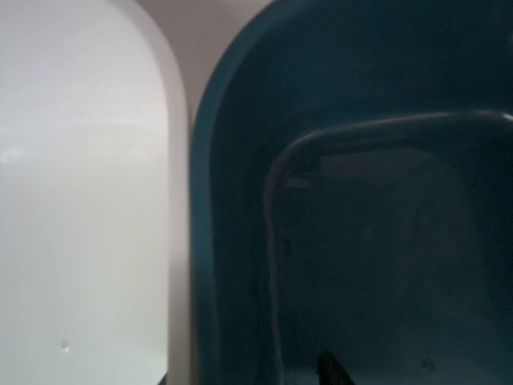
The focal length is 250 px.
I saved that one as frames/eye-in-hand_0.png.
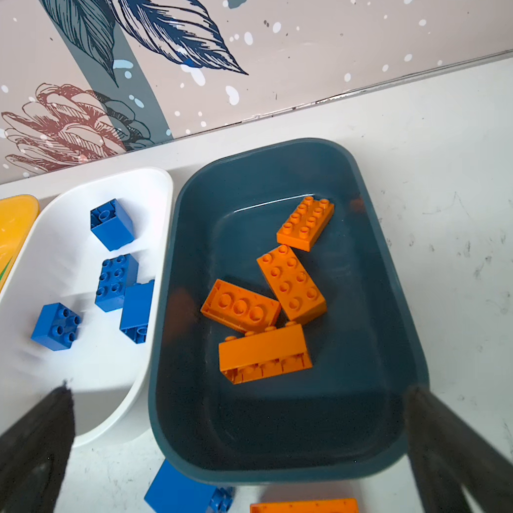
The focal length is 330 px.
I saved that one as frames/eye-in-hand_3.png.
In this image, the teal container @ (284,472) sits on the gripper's right.
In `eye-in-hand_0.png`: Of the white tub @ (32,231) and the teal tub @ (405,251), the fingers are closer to the teal tub.
